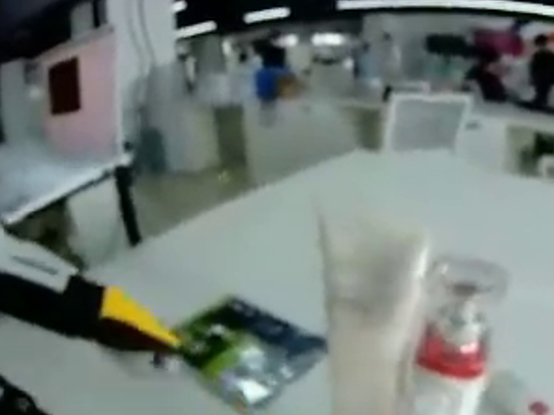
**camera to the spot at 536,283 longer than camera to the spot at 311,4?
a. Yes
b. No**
b

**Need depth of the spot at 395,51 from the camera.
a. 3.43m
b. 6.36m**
a

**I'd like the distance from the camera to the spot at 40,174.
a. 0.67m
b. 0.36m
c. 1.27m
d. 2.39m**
a

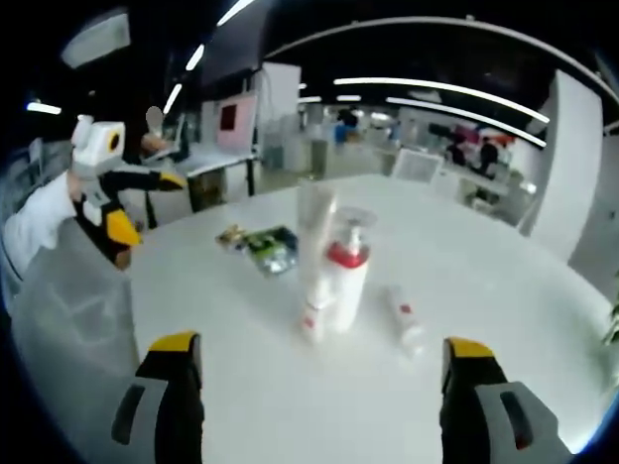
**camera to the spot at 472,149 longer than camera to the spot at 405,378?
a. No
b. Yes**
b

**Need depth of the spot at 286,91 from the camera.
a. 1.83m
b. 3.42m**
b

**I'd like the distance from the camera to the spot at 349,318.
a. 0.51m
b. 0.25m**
b

